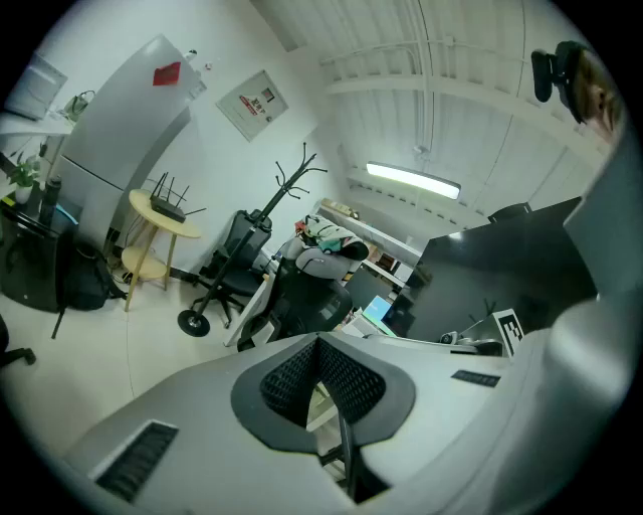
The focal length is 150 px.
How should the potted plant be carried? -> Upright, holding the pot
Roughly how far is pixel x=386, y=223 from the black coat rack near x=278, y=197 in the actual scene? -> 2520 millimeters.
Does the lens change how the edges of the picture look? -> Yes, the wide fisheye lens bends the scene and leaves the corners black.
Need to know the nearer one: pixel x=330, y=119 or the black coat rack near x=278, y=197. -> The black coat rack near x=278, y=197.
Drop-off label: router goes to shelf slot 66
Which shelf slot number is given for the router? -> The router goes to shelf slot 66.
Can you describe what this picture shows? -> It is a tilted fisheye view of a white-walled office with a fridge, a small round wooden table, a coat rack, office chairs and a large dark screen, with grey gripper parts in the foreground.
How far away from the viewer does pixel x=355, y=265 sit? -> 715 millimeters.
